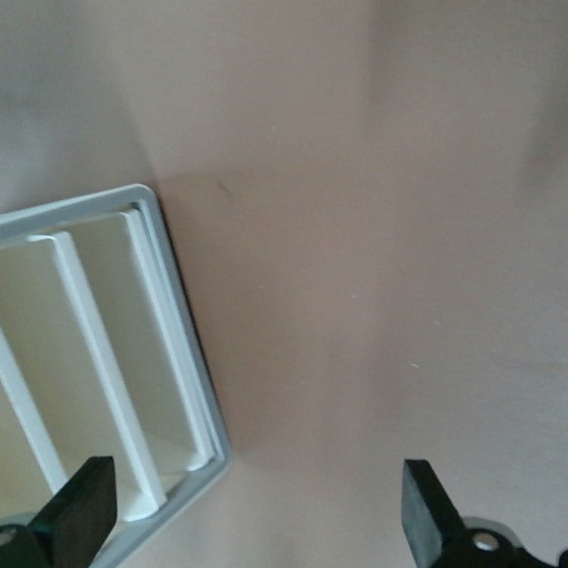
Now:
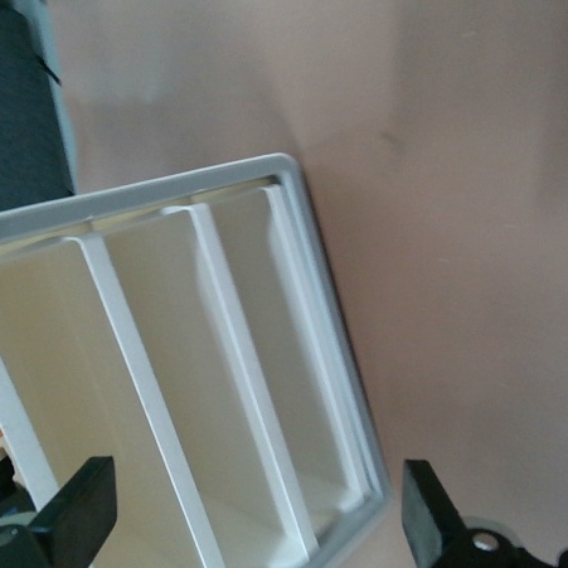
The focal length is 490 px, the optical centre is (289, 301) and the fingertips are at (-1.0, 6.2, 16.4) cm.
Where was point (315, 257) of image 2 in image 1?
[168, 270]
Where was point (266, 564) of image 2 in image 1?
[124, 516]
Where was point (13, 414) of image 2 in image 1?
out of view
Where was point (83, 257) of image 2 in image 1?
out of view
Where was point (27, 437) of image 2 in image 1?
out of view
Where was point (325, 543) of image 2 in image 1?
[173, 496]
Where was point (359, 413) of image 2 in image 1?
[205, 392]
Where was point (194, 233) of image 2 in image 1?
[57, 258]
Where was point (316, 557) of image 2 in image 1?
[164, 507]
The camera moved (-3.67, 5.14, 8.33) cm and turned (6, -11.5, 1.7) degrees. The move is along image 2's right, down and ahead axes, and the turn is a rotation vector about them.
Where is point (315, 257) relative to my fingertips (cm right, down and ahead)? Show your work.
Same point in image 1: (168, 270)
Lens distortion: small
Without the rotation = (168, 270) rotated by (-6, 11.5, -1.7) degrees = (269, 324)
Parallax in y = 324 - 257 = 67 px
Pixels from centre = 324 - 301 = 23 px
Depth = (focal length * move down - pixels from centre * move ahead) / parallax = (490 * 5.14 - 23 * 8.33) / 67 = (2518.6 - 191.59) / 67 = 2327.01 / 67 = 34.7 cm
Right of the camera = (x - centre x) * depth / focal length = (315 - 289) * 34.7 / 490 = 1.8 cm
Down from the camera = (y - centre y) * depth / focal length = (257 - 301) * 34.7 / 490 = -3.1 cm
Offset = (right, down, depth) - fingertips = (1.8, -3.1, 34.7) - (-1.0, 6.2, 16.4) = (2.8, -9.3, 18.3) cm
Between the fingers? no
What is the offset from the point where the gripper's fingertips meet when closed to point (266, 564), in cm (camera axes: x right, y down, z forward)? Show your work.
Same point in image 1: (124, 516)
Lens distortion: small
Without the rotation = (124, 516) rotated by (-6, 11.5, -1.7) degrees = (229, 572)
Parallax in x = 229 - 266 = -37 px
Pixels from centre = 229 - 289 = -60 px
Depth = (focal length * move right - pixels from centre * move ahead) / parallax = (490 * (-3.67) - (-60) * 8.33) / (-37) = (-1798.3 - (-499.8)) / (-37) = -1298.5 / (-37) = 35.1 cm
Right of the camera ~ -1.7 cm
Down from the camera ~ 19.1 cm
Offset = (right, down, depth) - fingertips = (-1.7, 19.1, 35.1) - (-1.0, 6.2, 16.4) = (-0.7, 12.9, 18.7) cm
Between the fingers? no
